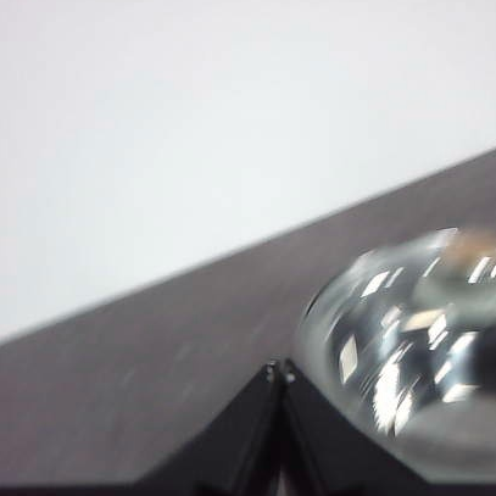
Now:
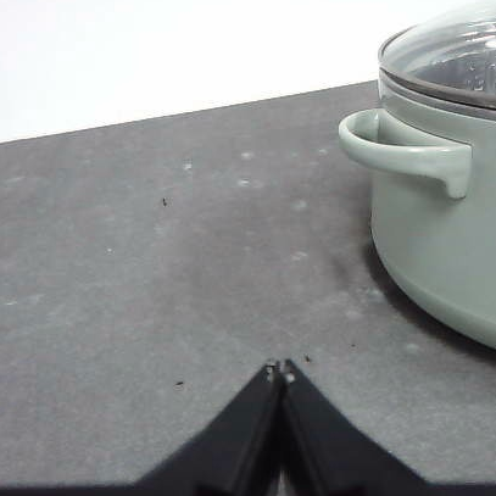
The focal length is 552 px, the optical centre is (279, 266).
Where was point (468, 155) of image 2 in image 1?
hidden
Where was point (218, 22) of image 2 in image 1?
[129, 224]
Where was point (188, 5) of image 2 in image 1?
[98, 217]
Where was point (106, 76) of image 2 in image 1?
[28, 292]
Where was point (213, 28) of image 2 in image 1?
[125, 230]
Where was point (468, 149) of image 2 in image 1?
hidden
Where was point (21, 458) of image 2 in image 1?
out of view
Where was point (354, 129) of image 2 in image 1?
hidden
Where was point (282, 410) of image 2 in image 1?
on the gripper
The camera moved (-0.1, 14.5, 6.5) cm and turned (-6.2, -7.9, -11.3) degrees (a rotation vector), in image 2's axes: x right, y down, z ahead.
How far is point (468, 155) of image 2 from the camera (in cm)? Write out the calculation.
Same point in image 1: hidden, so can't triangulate
Depth by eye ~ 23.8 cm
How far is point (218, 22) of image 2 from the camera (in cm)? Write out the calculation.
Same point in image 1: (129, 224)
Lens distortion: small
Corrected for the turn = (129, 224) rotated by (6.2, 7.9, 11.3) degrees = (223, 144)
Disparity in y = 144 - 22 = 122 px
Pixels from centre = 144 - 266 = -122 px
Depth = (focal length * move down - pixels from centre * move ahead) / disparity = (552 * 14.5 - (-122) * 6.5) / 122 = (8004 - (-793)) / 122 = 8797 / 122 = 72.1 cm
